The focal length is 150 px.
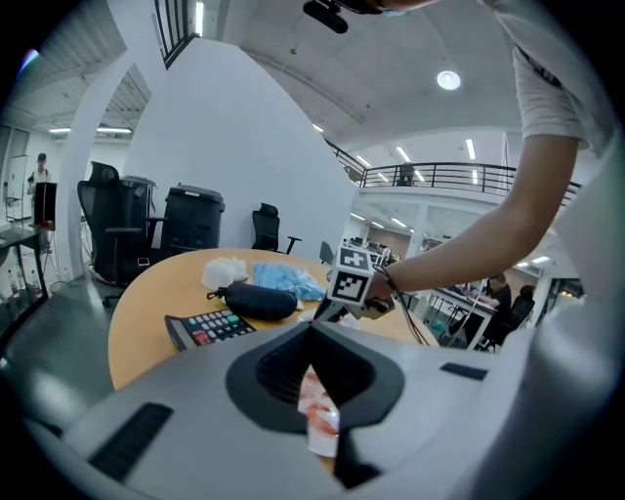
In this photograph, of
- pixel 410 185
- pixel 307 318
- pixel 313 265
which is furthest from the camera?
pixel 410 185

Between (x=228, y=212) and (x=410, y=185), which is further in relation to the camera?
(x=410, y=185)

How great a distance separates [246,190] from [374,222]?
498.9 cm

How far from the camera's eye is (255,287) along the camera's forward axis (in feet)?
1.023

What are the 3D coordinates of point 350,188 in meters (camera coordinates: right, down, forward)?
(0.869, -1.364, 3.119)

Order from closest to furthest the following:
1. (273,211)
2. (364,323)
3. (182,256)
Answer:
1. (364,323)
2. (182,256)
3. (273,211)

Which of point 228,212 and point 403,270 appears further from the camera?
point 228,212

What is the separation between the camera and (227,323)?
23.4 cm

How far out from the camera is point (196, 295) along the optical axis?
11.72 inches

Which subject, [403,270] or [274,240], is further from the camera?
[274,240]

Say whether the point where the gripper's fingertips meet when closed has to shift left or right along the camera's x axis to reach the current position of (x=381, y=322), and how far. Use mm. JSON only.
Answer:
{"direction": "right", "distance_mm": 217}

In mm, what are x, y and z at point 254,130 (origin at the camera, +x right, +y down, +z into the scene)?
(-790, -1652, 1634)

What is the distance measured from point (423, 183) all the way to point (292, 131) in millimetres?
3691

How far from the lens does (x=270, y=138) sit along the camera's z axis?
179.9 cm

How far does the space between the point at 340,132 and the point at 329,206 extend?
9.803 ft

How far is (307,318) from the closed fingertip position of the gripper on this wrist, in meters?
0.259

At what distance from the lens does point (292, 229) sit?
2.487 metres

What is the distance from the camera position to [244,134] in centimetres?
158.1

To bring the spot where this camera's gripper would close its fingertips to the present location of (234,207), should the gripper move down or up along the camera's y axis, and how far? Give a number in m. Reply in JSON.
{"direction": "up", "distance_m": 0.619}

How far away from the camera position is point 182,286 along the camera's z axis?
303 mm

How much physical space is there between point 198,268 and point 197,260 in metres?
0.073

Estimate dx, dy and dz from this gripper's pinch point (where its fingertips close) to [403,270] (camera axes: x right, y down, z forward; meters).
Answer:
(0.158, -0.016, 0.129)

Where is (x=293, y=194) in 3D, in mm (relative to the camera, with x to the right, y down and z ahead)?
(-295, -894, 2313)

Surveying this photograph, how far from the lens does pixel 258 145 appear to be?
174.1cm

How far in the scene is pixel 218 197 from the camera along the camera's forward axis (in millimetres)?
1247

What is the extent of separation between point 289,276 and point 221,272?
0.719 feet

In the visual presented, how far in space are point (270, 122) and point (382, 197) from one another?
11.714 feet
